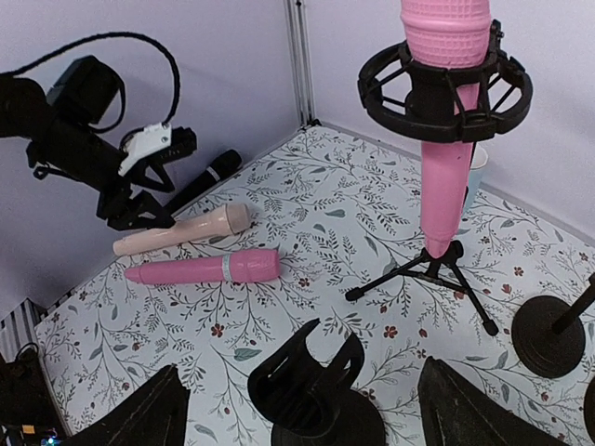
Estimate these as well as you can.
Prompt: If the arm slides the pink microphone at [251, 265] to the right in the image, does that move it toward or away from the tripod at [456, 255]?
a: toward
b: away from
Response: a

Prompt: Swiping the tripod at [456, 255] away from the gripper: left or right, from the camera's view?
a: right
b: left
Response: a

